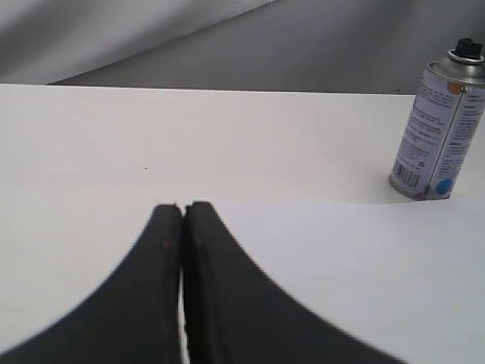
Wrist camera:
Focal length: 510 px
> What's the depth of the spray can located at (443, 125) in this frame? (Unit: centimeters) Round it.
49 centimeters
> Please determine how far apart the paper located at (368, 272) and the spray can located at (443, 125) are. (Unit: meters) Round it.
0.17 meters
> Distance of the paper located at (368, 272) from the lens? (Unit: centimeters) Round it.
43 centimeters
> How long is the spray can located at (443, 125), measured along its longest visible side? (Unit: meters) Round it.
0.17 meters
